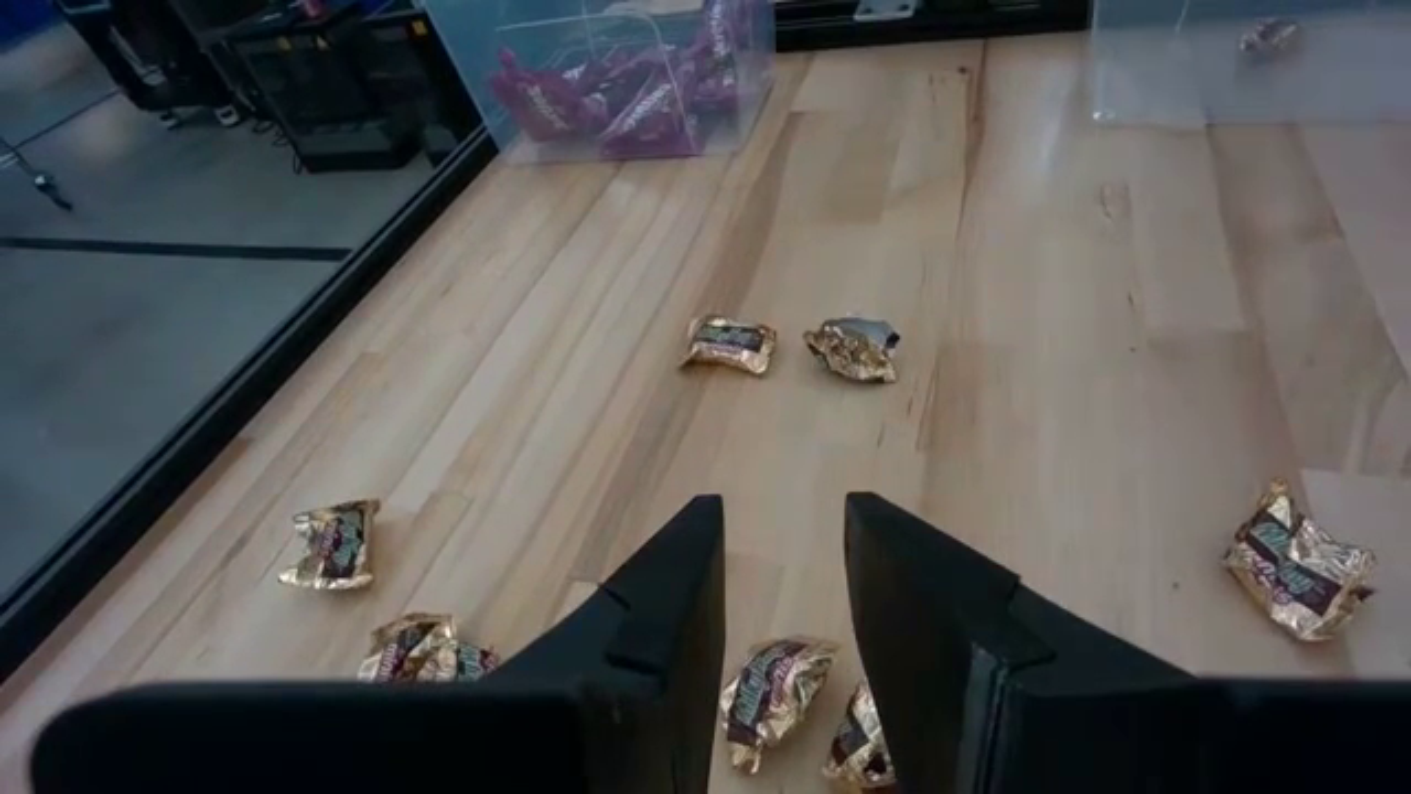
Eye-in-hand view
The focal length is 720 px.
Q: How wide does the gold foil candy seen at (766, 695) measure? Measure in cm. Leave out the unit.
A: 2.4
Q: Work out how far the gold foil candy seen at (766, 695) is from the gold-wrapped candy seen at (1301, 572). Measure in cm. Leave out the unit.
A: 18.3
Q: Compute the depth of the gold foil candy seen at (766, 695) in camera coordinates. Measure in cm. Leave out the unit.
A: 23.7
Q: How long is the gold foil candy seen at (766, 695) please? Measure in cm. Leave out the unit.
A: 4.5
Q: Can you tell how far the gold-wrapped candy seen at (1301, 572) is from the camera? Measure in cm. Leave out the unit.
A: 23.5
